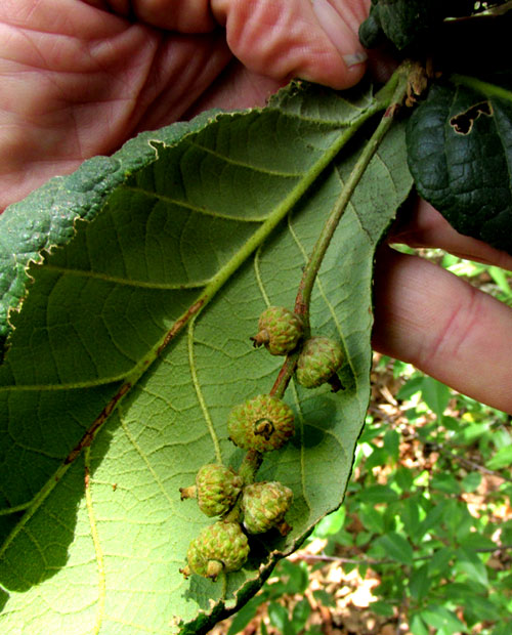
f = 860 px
Camera-to-pixel (124, 238) range? No need to be exact. Say it as you would aloud. -> Seventeen centimetres.
How far away from the viewer does the green acorn seen at (217, 550) sit? No need to be exact. Say it as you would aloud. -> Sixteen centimetres.
what is distance between the twig seen at (338, 210) and the acorn cap seen at (261, 423)
No need to be exact. Say it as you would aloud. -> Five centimetres.
How far is the acorn cluster seen at (256, 439) from me, looking through this camera? No need to be exact. Say it as you would aloud. -> Sixteen centimetres.
the acorn cap seen at (261, 423) vs pixel (143, 0), which is further away -> Pixel (143, 0).
Depth reading at the twig seen at (338, 210)? No need to be exact. Say it as you would aloud. -> Eighteen centimetres.
